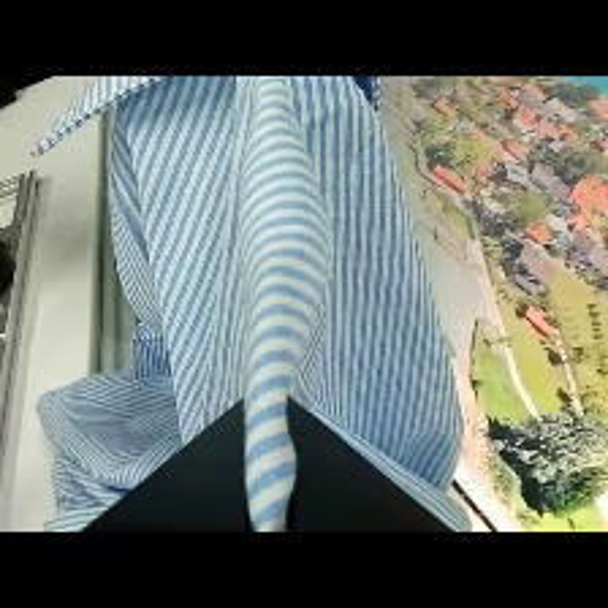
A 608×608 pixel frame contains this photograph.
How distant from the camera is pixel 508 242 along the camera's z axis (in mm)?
522

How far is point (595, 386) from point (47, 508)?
1.346 feet

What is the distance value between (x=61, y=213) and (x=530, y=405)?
604 mm

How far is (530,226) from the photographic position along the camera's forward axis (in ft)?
1.727

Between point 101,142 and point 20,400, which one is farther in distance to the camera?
point 101,142

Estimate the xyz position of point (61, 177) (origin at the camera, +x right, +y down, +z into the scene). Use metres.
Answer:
(-0.276, -0.218, 0.848)

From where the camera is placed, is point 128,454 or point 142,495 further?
point 128,454

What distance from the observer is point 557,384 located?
426 mm

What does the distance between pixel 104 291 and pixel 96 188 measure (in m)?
0.211

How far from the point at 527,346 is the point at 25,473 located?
0.410 meters

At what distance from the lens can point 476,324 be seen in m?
0.481

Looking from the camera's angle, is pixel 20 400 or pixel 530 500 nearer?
pixel 530 500

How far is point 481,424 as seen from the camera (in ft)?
1.387

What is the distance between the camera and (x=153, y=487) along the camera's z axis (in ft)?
0.391

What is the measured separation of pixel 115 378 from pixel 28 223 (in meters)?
0.333

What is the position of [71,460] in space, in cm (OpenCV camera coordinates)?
(-15.6, 10.0, 50.5)

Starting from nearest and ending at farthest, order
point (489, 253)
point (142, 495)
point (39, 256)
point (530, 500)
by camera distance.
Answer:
point (142, 495) → point (530, 500) → point (489, 253) → point (39, 256)

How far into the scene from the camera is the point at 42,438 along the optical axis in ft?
1.771

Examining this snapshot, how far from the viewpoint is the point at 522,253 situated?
20.09 inches

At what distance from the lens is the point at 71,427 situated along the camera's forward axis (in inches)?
20.47

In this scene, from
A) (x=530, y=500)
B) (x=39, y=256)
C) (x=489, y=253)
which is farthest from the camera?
(x=39, y=256)

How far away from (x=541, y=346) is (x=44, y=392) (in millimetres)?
424

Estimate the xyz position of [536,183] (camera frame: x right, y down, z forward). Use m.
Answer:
(0.244, -0.138, 0.558)
